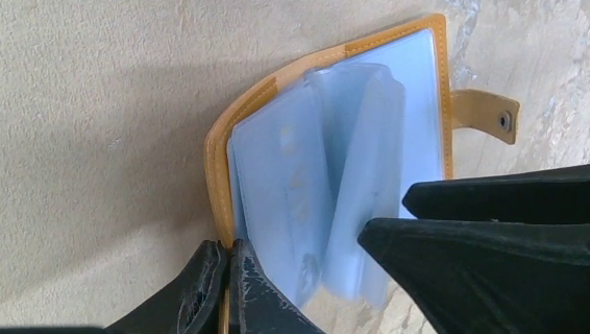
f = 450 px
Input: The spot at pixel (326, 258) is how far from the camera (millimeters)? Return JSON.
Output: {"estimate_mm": 181}
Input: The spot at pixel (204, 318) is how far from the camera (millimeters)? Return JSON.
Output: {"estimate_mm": 80}
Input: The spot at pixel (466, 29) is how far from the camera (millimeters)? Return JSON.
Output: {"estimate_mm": 243}
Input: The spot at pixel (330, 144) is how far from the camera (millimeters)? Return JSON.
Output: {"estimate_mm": 175}
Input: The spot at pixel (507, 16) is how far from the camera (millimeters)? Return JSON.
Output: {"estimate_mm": 262}
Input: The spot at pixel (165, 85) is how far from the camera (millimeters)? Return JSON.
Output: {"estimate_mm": 151}
